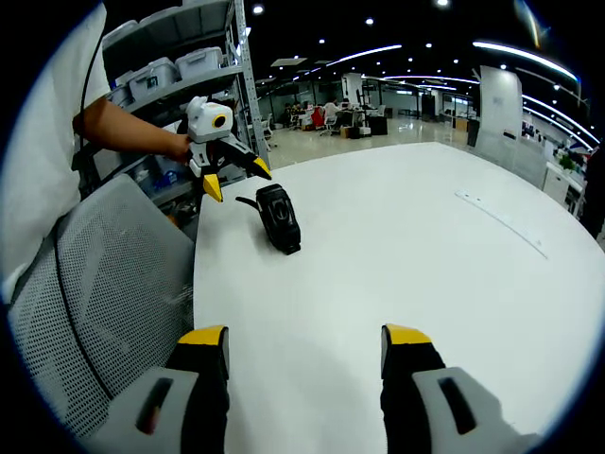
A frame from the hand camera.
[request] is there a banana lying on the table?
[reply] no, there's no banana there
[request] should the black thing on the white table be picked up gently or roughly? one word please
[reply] gently
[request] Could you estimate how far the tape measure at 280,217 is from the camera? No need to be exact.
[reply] 28 cm
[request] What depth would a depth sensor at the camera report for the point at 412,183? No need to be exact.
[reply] 45 cm
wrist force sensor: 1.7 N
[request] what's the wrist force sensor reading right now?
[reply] 1.7 N
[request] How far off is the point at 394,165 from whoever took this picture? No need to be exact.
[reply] 55 cm
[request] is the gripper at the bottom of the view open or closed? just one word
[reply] open
